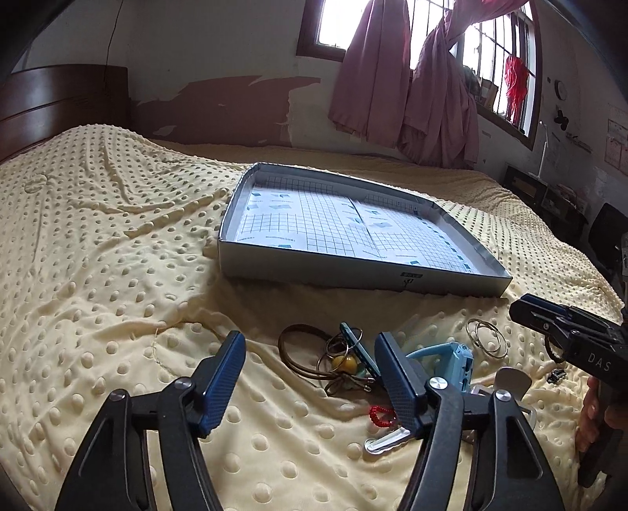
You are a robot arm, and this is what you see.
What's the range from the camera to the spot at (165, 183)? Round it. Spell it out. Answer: thirty-two centimetres
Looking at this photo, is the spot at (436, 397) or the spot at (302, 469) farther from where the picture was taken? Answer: the spot at (302, 469)
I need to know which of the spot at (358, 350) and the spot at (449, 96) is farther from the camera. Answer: the spot at (449, 96)
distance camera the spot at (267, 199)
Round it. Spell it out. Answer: thirty-two centimetres
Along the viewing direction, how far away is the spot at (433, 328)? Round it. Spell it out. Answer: nineteen centimetres
